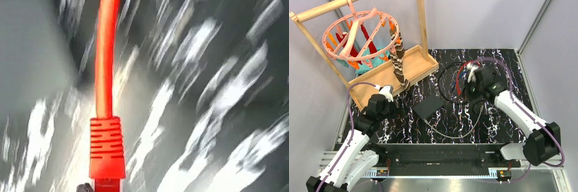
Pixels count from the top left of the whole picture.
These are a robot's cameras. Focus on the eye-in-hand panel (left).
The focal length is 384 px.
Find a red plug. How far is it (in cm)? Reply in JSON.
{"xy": [105, 159], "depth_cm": 13.6}
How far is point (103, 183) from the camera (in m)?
0.139
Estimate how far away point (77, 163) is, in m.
0.324
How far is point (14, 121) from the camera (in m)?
0.339
